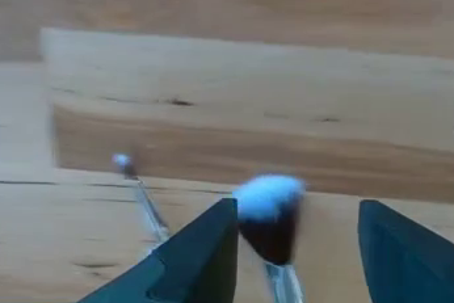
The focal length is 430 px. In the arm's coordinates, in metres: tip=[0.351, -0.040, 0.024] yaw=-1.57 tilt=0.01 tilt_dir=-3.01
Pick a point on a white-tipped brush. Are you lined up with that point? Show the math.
White-tipped brush: pixel (269, 203)
Going straight down, the gripper lands at: (300, 184)
Gap right in the image: about -0.009 m
Gap up in the image: about -0.006 m
Image right, in the arm's axes = (cos(yaw), sin(yaw)) = (cos(-1.57), sin(-1.57)) = (0.001, -1.000)
Image up, in the arm's axes = (-sin(yaw), cos(yaw)) = (1.000, 0.001)
Move = gap right * image right + gap up * image up = -0.009 * (0.001, -1.000) + (-0.006) * (1.000, 0.001) = (-0.006, 0.009) m
Target = tip + move = (0.351, -0.040) + (-0.006, 0.009) = (0.345, -0.031) m
Distance to move = sqrt((-0.006)^2 + 0.009^2) = 0.011 m
Lined up (within 0.02 m)? 0.011 < 0.02, so yes
